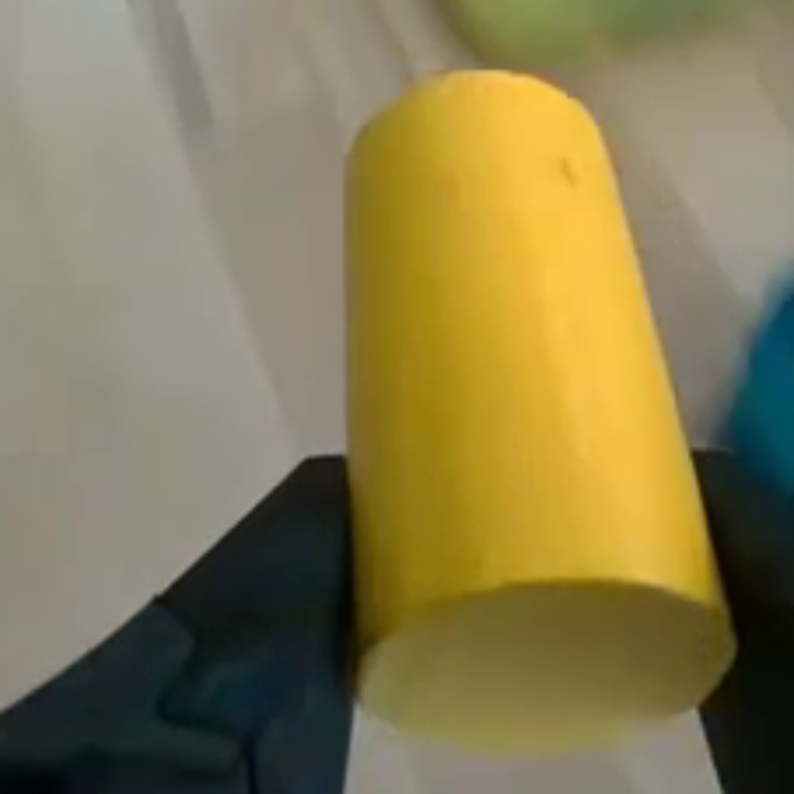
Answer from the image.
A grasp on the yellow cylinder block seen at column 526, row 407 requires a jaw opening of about 2.8cm.
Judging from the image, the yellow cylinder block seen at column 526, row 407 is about 6.4cm long.
